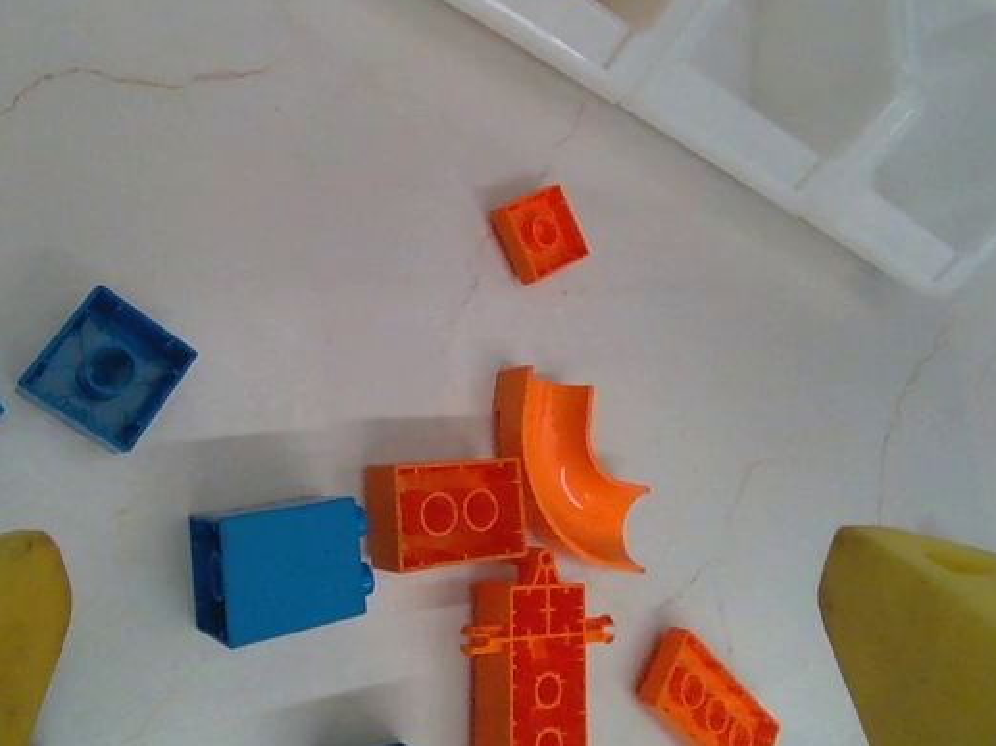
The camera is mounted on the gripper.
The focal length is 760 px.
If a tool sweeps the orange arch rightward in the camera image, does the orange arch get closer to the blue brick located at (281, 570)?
no
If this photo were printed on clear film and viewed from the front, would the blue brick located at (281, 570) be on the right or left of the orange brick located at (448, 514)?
left
